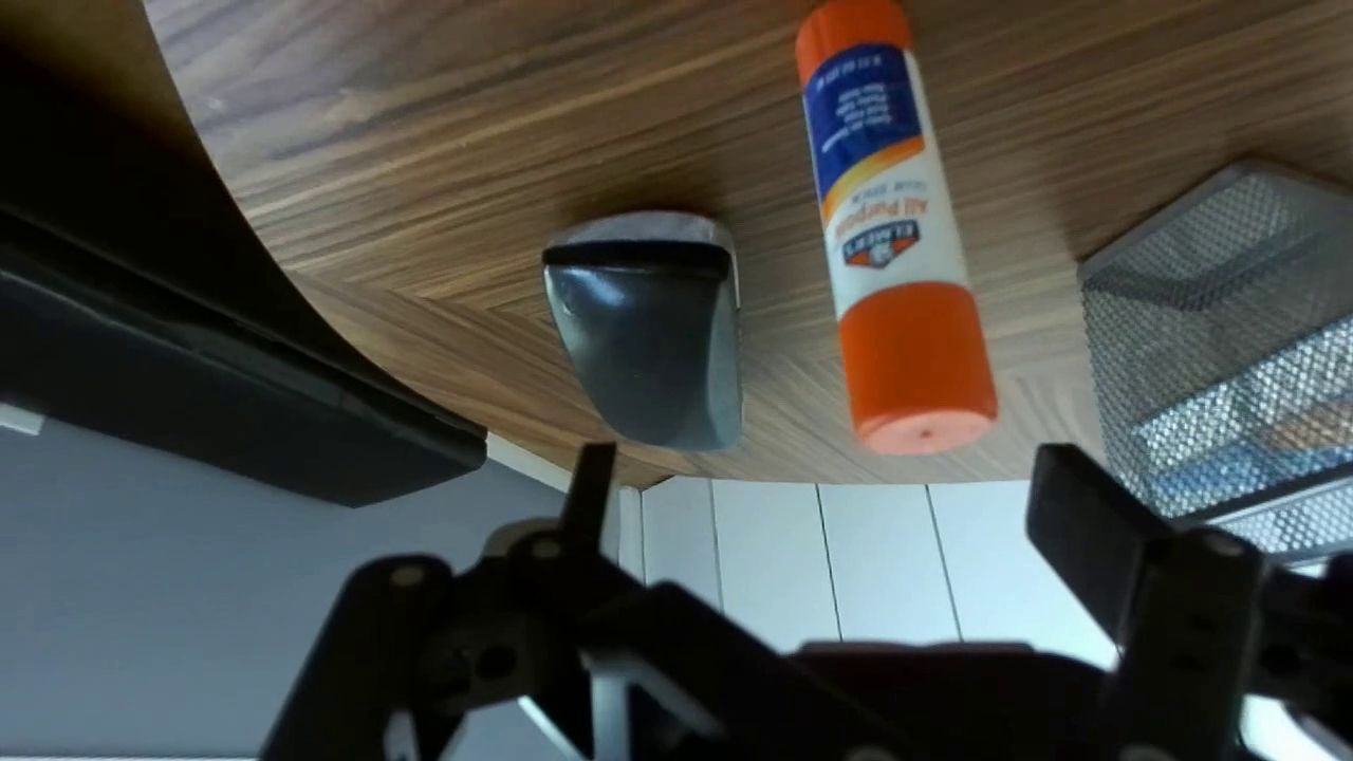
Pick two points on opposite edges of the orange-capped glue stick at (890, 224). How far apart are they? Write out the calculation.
True size ≈ 2.7 cm
Edges: (825, 238), (952, 211)
Size in pixels = √((952 - 825)² + (238 - 211)²) = 130 px
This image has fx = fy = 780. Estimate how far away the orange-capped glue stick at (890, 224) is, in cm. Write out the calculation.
Distance = focal length × true size / size in pixels = 780 × 2.7 / 130 = 16.2 cm
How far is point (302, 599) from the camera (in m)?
1.948
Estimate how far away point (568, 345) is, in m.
0.290
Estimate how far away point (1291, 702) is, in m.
0.115
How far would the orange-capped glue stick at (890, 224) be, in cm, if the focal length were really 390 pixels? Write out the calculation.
Distance = focal length × true size / size in pixels = 390 × 2.7 / 130 = 8.1 cm
